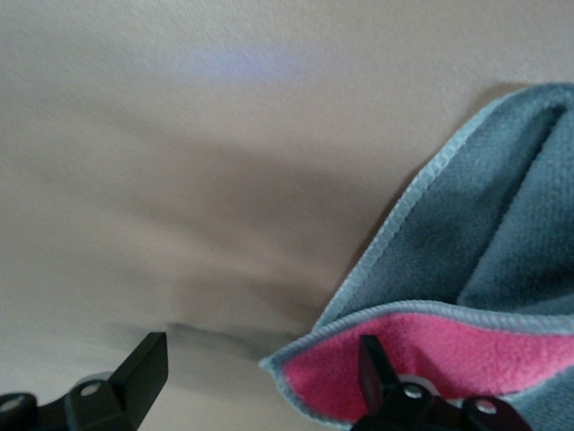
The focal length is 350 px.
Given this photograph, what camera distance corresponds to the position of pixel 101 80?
119 mm

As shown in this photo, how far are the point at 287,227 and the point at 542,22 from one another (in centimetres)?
11.5

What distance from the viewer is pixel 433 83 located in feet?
0.406

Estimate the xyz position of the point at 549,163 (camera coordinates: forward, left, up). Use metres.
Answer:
(0.118, -0.089, 0.018)

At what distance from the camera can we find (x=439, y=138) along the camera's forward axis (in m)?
0.131

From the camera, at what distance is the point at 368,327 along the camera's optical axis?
14.1 cm

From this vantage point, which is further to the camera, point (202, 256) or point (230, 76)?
point (202, 256)

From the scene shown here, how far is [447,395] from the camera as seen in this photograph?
12.0 centimetres

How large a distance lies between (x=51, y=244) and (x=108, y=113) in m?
0.059

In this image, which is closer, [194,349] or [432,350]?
[432,350]

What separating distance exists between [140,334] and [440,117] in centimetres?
15.4

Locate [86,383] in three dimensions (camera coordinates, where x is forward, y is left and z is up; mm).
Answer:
(109, 64, -53)

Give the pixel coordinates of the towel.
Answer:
(484, 241)

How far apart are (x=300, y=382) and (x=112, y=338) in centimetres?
8.5

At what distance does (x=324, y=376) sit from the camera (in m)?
0.142

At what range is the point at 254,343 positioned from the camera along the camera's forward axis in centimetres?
15.8

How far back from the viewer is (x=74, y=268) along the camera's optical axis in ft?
0.465
